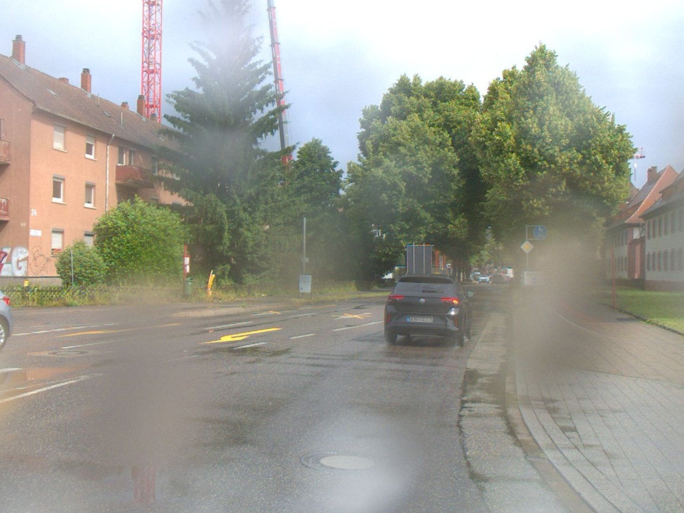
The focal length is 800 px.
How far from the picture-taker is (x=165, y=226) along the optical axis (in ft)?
143

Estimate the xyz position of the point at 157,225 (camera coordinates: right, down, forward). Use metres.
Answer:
(-10.16, -1.63, 43.50)

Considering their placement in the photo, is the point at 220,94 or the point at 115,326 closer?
the point at 115,326

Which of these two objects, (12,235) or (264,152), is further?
(264,152)

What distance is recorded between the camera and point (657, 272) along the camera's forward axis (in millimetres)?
77047

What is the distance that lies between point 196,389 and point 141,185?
4167 centimetres

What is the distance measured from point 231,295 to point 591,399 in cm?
3019

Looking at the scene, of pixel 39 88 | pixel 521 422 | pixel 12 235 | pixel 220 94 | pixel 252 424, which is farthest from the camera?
pixel 220 94

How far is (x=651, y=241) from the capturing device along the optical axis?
80009mm

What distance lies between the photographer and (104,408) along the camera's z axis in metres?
8.76

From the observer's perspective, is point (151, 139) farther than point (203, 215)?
Yes

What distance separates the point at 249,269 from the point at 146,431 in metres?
40.5

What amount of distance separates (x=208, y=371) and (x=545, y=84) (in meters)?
28.3

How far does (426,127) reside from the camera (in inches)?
2352

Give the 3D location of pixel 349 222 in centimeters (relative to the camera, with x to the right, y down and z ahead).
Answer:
(61, -282, 7038)

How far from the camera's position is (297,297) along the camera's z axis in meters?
40.4

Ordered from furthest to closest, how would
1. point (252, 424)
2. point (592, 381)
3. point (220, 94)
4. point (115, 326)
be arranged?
1. point (220, 94)
2. point (115, 326)
3. point (592, 381)
4. point (252, 424)

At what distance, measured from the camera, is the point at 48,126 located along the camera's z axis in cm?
4172

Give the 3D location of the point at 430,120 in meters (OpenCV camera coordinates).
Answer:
(7.34, -10.83, 67.15)

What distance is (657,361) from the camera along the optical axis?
1492 cm

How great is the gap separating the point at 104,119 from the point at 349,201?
18.9 metres

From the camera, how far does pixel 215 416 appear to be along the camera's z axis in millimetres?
8417

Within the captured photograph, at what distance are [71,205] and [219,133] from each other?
9.63 m
